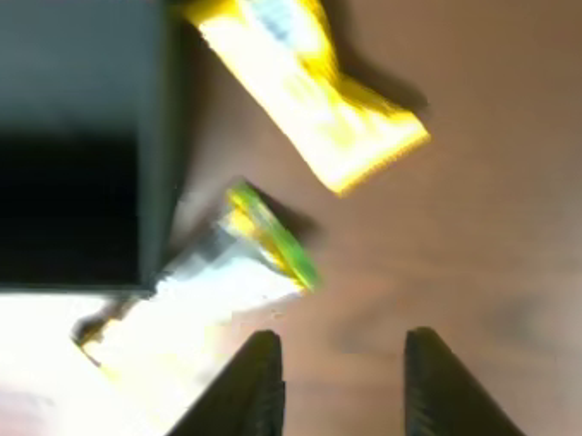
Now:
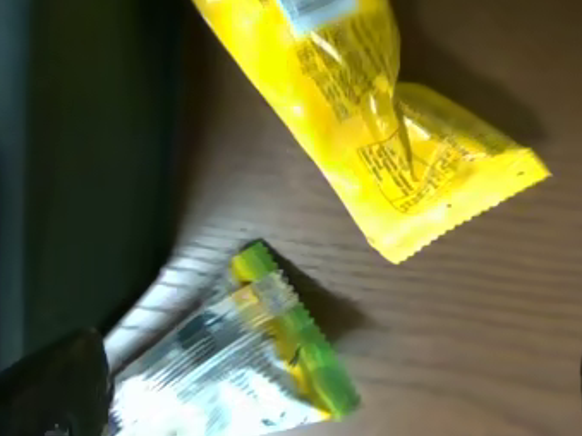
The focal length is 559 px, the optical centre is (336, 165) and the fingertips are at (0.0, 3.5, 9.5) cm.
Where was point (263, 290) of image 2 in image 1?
[249, 210]
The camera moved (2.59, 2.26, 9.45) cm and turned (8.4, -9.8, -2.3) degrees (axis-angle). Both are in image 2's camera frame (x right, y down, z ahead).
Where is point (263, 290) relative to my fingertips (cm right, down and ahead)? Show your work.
In image 1: (249, 210)
Lens distortion: small
Corrected for the turn = (249, 210) rotated by (-8.4, 9.8, 2.3) degrees = (341, 292)
Parallax in x = 341 - 263 = 78 px
Pixels from centre = 341 - 336 = 5 px
Depth = (focal length * move right - pixels from centre * move ahead) / parallax = (559 * 2.59 - 5 * 9.45) / 78 = (1447.81 - 47.25) / 78 = 1400.56 / 78 = 18.0 cm
Right of the camera = (x - centre x) * depth / focal length = (263 - 336) * 18.0 / 559 = -2.4 cm
Down from the camera = (y - centre y) * depth / focal length = (290 - 165) * 18.0 / 559 = 4.0 cm
Offset = (right, down, depth) - fingertips = (-2.4, 4.0, 18.0) - (0.0, 3.5, 9.5) = (-2.4, 0.5, 8.5) cm
Between the fingers? no
